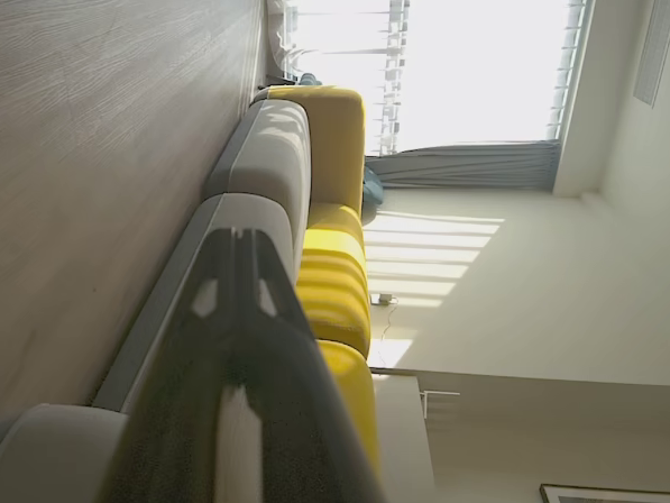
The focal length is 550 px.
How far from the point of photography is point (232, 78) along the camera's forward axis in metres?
2.559

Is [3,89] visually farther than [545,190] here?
No

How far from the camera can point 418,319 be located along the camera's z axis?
9.551 ft

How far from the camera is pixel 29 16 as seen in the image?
793 mm

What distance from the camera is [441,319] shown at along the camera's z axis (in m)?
2.940

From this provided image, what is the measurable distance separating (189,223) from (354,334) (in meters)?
0.884

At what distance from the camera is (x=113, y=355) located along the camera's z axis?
126.7 cm

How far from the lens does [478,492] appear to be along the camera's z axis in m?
2.456

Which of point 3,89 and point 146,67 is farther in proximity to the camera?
point 146,67

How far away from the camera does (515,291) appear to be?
3.270 m

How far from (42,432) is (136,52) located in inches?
37.42

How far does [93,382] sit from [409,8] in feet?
11.408

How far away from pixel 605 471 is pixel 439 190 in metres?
2.285

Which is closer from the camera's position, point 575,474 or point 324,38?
point 575,474

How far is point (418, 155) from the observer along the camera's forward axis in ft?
14.017

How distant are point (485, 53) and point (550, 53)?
0.477m

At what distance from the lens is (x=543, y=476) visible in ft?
8.436

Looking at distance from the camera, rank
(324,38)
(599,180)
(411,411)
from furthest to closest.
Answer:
(599,180), (324,38), (411,411)

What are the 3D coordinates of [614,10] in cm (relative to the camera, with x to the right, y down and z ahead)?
(191.3, -165.5, 385.5)

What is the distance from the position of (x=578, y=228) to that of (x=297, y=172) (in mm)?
2614

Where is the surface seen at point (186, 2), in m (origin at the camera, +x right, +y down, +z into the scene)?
(-0.485, -0.821, 1.685)

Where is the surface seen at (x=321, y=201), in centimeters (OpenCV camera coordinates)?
(-8.5, -29.2, 321.6)

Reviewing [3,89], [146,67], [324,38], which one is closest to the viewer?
[3,89]
